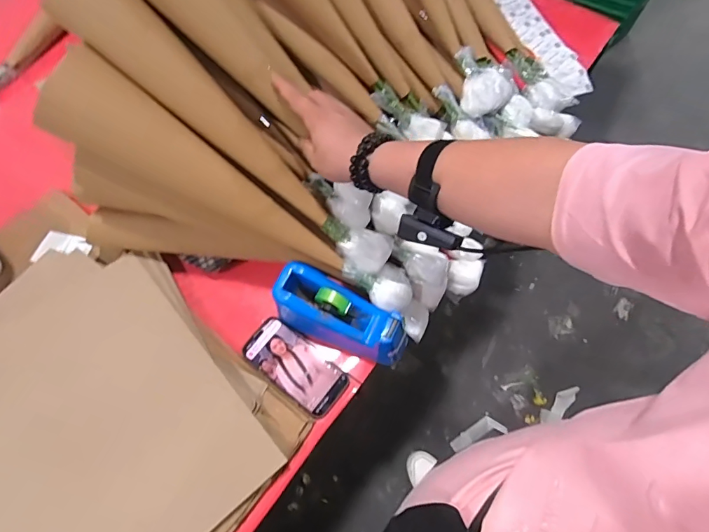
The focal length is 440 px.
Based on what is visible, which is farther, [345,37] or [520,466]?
[345,37]

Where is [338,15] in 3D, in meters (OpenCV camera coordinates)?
(-0.023, -0.361, 0.630)

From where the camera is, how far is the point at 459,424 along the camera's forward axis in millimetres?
1385

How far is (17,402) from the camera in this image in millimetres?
618

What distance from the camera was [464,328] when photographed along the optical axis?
4.971ft

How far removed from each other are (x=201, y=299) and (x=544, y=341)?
3.957 ft

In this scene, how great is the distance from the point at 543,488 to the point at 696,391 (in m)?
0.11

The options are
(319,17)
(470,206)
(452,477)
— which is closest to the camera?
(452,477)

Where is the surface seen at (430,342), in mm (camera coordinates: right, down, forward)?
(258, 261, 1491)

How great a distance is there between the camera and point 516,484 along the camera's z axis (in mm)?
300

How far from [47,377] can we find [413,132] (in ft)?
2.16

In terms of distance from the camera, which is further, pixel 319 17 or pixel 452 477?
pixel 319 17

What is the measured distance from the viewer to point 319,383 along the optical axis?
0.66 metres

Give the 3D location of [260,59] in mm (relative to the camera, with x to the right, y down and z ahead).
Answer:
(-116, -256, 542)

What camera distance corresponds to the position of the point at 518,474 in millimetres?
305

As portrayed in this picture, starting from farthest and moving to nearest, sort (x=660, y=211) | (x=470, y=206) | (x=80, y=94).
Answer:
(x=80, y=94), (x=470, y=206), (x=660, y=211)

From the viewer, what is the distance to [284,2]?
2.009 ft

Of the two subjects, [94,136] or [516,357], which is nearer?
[94,136]

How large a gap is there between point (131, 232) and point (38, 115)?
0.698 ft

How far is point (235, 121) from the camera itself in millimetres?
560

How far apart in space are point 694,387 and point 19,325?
79.5cm

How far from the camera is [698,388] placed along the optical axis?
227 millimetres

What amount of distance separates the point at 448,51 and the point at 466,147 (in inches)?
17.17
